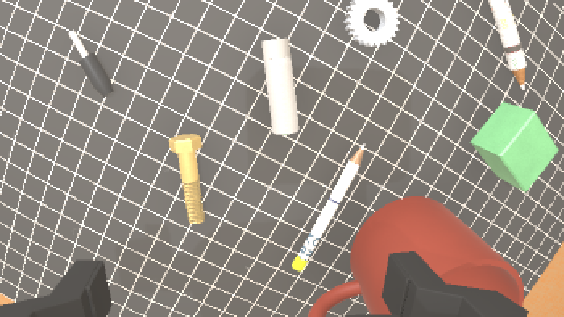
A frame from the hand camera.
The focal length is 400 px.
Can you see whether the mug at x=432, y=242 or the pencil at x=327, y=211 is farther from the camera? Answer in a sentence. -> The pencil is further away.
Depth of the block at x=514, y=145 from the viewer? (in centimetres) Tell me briefly. -> Roughly 20.5 cm from the viewpoint.
I want to know how far the bolt at x=189, y=174 is from the camera. (in centimetres) Tell me briefly. -> Depth: 21.4 cm.
The gear at x=384, y=15 from the pencil at x=327, y=211, distance? (in centimetres) Tell me briefly. -> approx 11.6 cm
